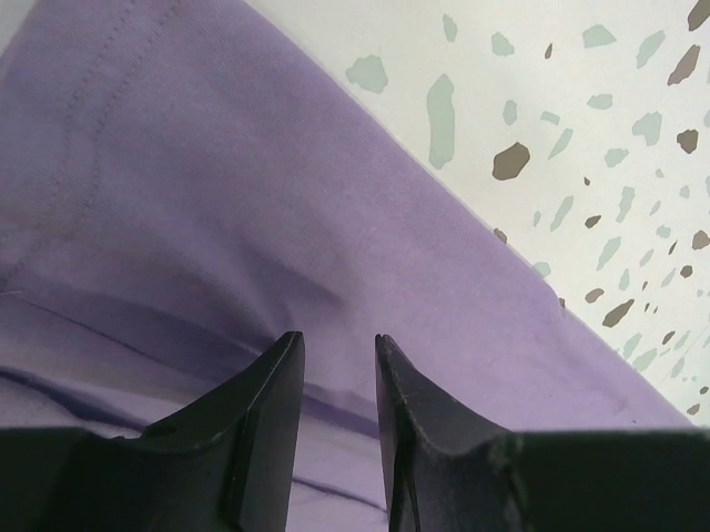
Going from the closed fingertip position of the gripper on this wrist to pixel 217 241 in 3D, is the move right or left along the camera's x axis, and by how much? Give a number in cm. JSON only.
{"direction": "left", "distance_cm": 3.7}

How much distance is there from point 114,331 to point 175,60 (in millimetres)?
82

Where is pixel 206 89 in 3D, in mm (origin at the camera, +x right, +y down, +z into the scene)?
(-42, -49, 116)

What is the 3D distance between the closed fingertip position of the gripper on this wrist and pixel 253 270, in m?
0.037

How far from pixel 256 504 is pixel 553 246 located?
0.583 ft

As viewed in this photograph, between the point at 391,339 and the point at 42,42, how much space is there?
11.6cm

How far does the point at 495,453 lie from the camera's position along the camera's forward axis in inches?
1.35

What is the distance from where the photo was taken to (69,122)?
107 mm

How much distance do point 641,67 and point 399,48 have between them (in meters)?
0.119

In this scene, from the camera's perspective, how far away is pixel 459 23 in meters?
0.142

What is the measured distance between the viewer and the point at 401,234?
16.3cm

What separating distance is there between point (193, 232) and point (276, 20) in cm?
6.5

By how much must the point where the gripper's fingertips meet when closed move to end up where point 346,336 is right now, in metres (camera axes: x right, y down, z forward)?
(0.002, 0.002, 0.026)

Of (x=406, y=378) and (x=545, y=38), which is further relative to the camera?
(x=545, y=38)

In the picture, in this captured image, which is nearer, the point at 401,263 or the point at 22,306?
the point at 22,306

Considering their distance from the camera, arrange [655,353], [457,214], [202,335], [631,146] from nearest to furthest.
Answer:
[202,335]
[457,214]
[631,146]
[655,353]

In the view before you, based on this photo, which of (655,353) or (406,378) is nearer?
(406,378)

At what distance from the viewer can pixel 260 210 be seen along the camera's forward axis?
5.37 inches

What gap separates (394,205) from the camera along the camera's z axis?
15.6cm

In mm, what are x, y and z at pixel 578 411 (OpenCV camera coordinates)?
(138, 91, 274)

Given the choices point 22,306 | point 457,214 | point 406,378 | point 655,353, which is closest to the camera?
point 406,378

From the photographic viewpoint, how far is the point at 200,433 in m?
0.067

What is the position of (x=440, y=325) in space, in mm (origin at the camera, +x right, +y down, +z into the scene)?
(35, 25, 194)

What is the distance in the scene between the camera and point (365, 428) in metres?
0.199

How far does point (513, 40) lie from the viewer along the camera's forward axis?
6.00 inches

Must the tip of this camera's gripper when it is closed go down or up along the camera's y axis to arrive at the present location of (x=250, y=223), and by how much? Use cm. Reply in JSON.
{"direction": "up", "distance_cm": 3.9}
